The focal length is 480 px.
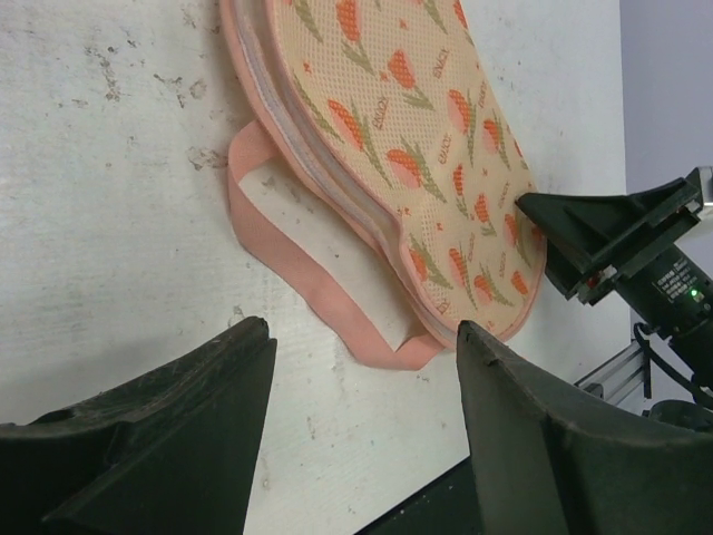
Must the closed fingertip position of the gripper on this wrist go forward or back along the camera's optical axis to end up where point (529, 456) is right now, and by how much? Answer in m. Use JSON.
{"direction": "back", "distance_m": 0.076}

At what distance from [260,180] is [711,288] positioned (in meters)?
0.338

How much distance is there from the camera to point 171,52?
0.724 ft

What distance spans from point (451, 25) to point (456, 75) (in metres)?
0.031

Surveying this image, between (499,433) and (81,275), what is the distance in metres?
0.173

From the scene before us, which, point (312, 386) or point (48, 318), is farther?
point (312, 386)

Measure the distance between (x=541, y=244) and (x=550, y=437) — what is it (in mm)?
372

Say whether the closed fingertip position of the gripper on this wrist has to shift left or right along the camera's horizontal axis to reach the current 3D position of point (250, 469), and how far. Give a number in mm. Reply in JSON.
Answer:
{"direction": "left", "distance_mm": 29}

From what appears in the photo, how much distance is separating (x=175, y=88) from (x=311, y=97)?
0.201ft

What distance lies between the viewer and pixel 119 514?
0.214ft

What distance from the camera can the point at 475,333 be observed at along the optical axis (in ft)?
0.400

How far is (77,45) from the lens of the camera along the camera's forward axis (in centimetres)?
19.5

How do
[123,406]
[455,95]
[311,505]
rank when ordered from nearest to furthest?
1. [123,406]
2. [311,505]
3. [455,95]

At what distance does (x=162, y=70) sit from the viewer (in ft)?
0.713

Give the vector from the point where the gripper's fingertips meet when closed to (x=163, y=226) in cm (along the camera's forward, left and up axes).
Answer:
(6.9, 8.7, 3.7)

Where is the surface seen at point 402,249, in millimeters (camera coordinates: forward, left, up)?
(269, -26, 10)

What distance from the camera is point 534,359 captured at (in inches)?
18.50

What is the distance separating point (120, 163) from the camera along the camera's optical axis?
0.674 feet

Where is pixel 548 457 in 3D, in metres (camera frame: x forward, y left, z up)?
(0.065, -0.027, -0.026)

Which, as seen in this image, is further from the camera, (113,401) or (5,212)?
(5,212)

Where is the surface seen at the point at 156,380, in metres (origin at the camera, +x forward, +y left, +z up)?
(0.094, 0.038, -0.022)

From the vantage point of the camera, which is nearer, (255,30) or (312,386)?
(255,30)

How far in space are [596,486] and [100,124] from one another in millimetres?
214

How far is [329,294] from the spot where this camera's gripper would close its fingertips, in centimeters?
13.5

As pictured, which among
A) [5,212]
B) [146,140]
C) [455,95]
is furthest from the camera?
[455,95]

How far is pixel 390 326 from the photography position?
1.054ft

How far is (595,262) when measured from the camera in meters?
0.359
